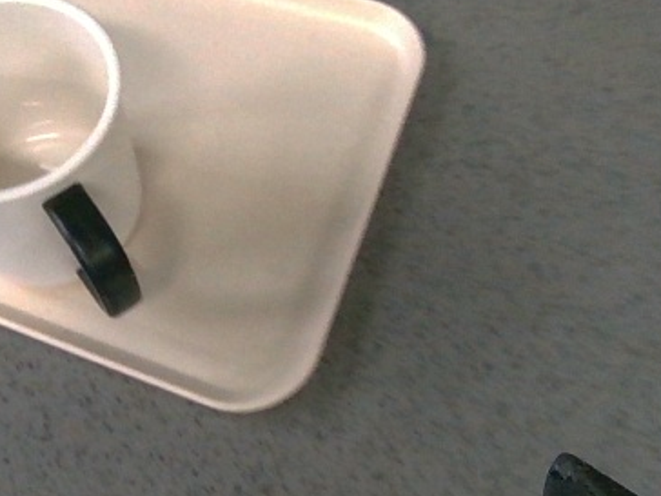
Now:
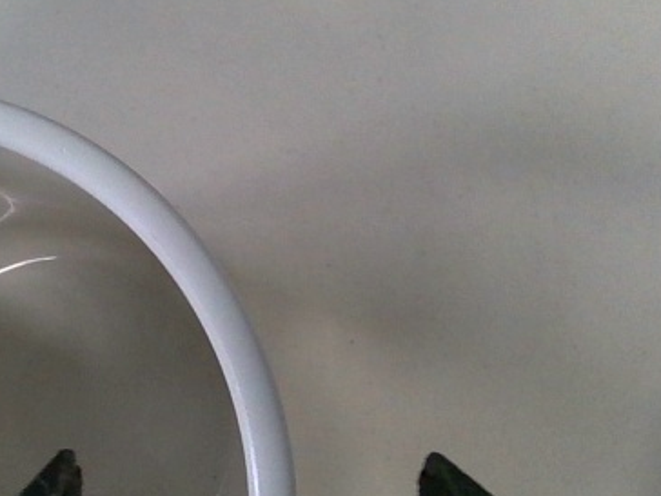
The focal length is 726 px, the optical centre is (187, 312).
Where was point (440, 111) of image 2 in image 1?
[231, 88]
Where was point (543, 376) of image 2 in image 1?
[272, 188]
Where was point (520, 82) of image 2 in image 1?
[266, 78]
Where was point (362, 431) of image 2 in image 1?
[189, 209]
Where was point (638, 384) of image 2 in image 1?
[313, 191]
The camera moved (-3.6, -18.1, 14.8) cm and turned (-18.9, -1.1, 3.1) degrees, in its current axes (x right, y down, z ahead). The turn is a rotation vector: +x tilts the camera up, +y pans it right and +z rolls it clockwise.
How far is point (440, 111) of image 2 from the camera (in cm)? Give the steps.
Match in image 1: (231, 88)
Lens distortion: small
With the camera's turn undone = (231, 88) rotated by (18.9, 1.1, -3.1) degrees = (233, -220)
Parallax in y = -220 - 111 = -331 px
Pixels from centre = -220 - 312 = -532 px
Depth = (focal length * move down - pixels from centre * move ahead) / parallax = (726 * (-18.1) - (-532) * 14.8) / (-331) = (-13140.6 - (-7873.6)) / (-331) = -5267 / (-331) = 15.9 cm
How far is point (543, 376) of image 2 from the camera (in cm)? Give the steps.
Match in image 1: (272, 188)
Lens distortion: small
With the camera's turn undone = (272, 188) rotated by (18.9, 1.1, -3.1) degrees = (283, -90)
Parallax in y = -90 - 376 = -466 px
Pixels from centre = -90 - 312 = -402 px
Depth = (focal length * move down - pixels from centre * move ahead) / parallax = (726 * (-18.1) - (-402) * 14.8) / (-466) = (-13140.6 - (-5949.6)) / (-466) = -7191 / (-466) = 15.4 cm
